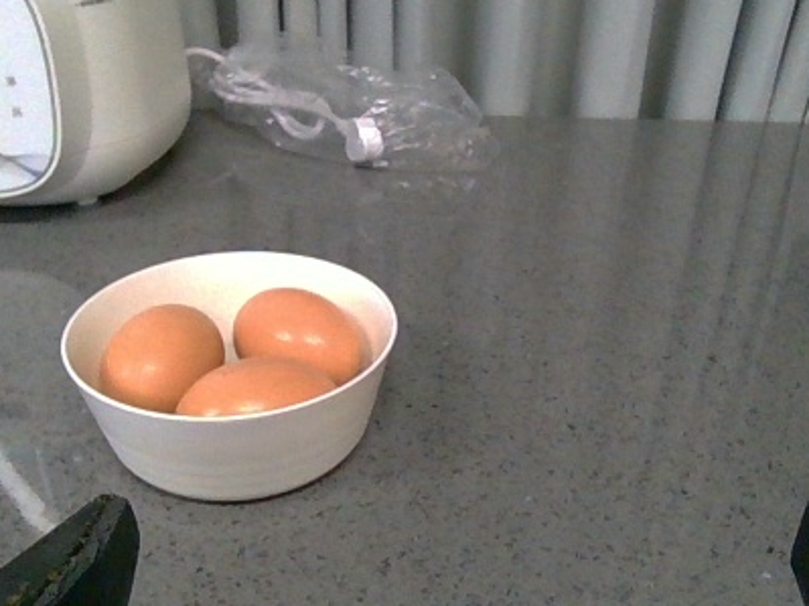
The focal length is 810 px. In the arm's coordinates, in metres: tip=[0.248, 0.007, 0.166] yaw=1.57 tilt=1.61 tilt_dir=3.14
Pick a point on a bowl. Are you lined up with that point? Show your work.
Bowl: pixel (236, 444)
Where the gripper would land if lowered vertically: below the picture
Offset right in the picture ≈ -0.056 m
Offset up in the picture ≈ 0.128 m
Picture right, in the arm's axes = (cos(yaw), sin(yaw)) = (cos(1.57), sin(1.57)) = (0.001, 1.000)
Picture up, in the arm's axes = (-sin(yaw), cos(yaw)) = (-1.000, 0.001)
Move = offset right * picture right + offset up * picture up = -0.056 * (0.001, 1.000) + 0.128 * (-1.000, 0.001) = (-0.128, -0.056) m
New position = tip + move = (0.248, 0.007) + (-0.128, -0.056) = (0.120, -0.049) m
Distance to move = sqrt((-0.128)^2 + (-0.056)^2) = 0.140 m
Lined up (within 0.02 m)? 0.140 >= 0.02, so no
